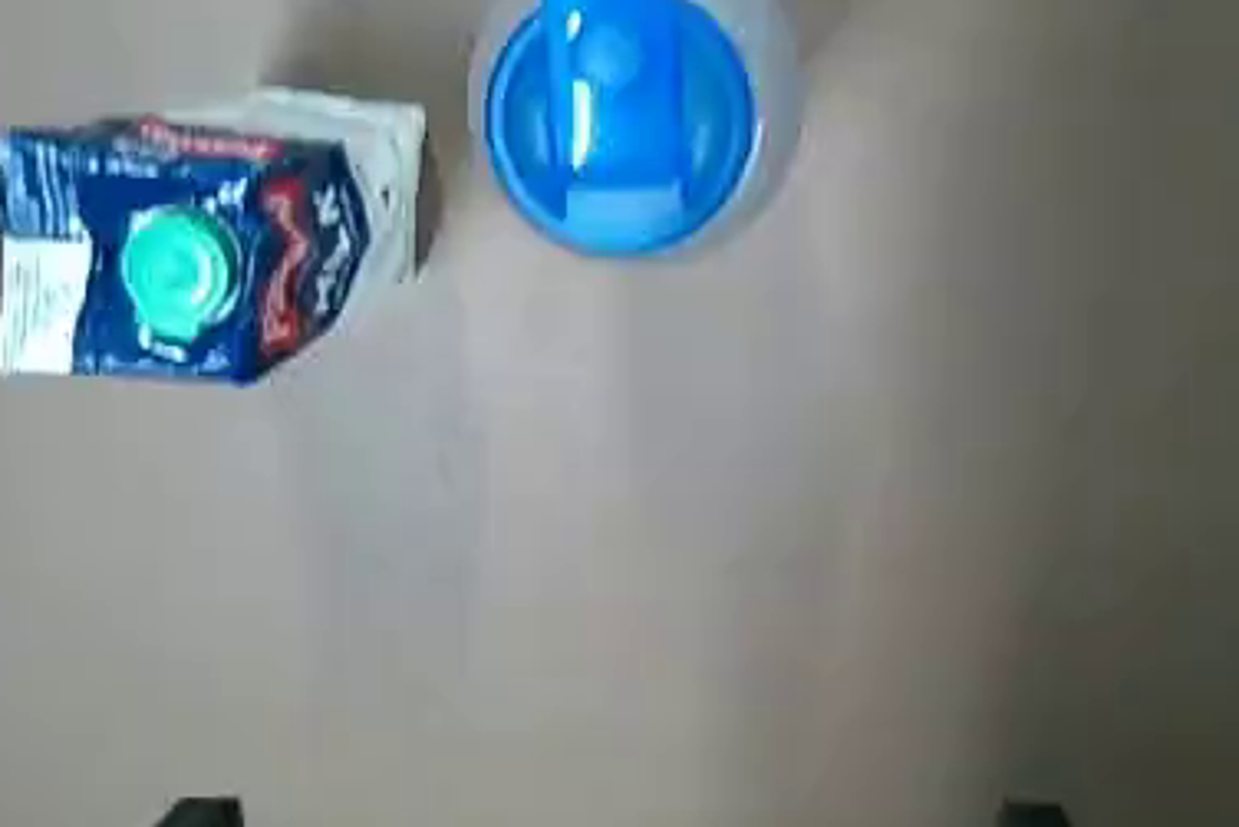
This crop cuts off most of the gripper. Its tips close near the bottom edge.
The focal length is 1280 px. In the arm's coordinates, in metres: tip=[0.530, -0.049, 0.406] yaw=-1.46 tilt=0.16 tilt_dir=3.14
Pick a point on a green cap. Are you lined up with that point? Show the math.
Green cap: at (176, 255)
Spot straight below the gripper: (712, 257)
Error right in the picture ~ -0.147 m
Error up in the picture ~ 0.032 m
Picture right, in the arm's axes = (cos(yaw), sin(yaw)) = (cos(-1.46), sin(-1.46)) = (0.111, -0.994)
Picture up, in the arm's axes = (-sin(yaw), cos(yaw)) = (0.994, 0.111)
Move = error right * picture right + error up * picture up = -0.147 * (0.111, -0.994) + 0.032 * (0.994, 0.111) = (0.015, 0.150) m
Goal = tip + move = (0.530, -0.049) + (0.015, 0.150) = (0.545, 0.101) m
Length of the move = sqrt(0.015**2 + 0.150**2) = 0.151 m
Lined up (within 0.02 m)? 0.151 >= 0.02, so no
